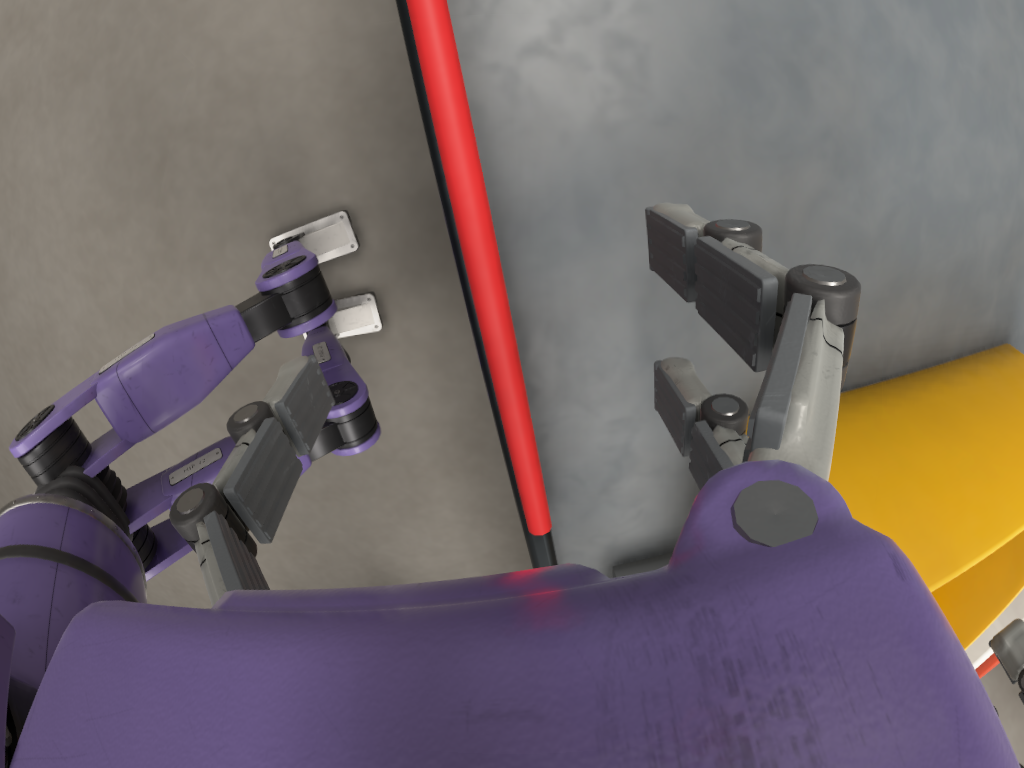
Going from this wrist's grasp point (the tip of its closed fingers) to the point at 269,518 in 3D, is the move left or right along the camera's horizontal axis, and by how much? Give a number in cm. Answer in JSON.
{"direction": "left", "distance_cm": 5.4}

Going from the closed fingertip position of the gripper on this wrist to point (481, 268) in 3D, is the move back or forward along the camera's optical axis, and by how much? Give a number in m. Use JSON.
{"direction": "forward", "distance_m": 0.074}

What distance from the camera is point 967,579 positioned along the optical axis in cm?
36.4

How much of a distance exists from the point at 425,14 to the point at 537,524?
0.308 metres

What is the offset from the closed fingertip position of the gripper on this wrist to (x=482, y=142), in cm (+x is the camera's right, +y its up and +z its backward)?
(-0.6, 11.2, -6.7)

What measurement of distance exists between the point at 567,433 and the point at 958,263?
0.364 m

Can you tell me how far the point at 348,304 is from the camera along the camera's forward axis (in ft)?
3.468

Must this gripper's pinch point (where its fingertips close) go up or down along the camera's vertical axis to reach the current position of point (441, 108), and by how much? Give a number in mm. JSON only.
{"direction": "up", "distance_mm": 112}

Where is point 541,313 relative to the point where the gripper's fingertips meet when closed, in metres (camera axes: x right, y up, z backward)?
(0.026, 0.032, -0.119)

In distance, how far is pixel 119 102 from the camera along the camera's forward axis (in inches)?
28.57

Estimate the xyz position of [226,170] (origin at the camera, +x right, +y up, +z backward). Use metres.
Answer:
(-0.662, 0.495, -0.875)

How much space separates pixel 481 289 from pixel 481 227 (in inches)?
1.22

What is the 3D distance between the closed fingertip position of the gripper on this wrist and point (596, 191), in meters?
0.136

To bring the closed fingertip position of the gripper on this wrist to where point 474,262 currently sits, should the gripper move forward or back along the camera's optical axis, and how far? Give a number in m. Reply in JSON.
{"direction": "forward", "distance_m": 0.072}

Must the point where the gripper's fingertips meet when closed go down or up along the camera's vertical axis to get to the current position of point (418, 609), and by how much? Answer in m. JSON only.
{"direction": "down", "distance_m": 0.026}

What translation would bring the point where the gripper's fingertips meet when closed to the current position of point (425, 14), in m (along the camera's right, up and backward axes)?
(-0.028, 0.149, -0.008)

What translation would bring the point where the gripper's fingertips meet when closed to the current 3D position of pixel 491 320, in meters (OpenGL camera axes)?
(-0.001, 0.024, -0.089)

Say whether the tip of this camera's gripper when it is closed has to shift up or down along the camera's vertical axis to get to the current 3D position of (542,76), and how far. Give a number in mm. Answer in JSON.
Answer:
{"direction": "up", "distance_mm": 143}

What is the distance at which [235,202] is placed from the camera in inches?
36.14

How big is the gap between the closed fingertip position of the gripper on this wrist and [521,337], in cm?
12.9
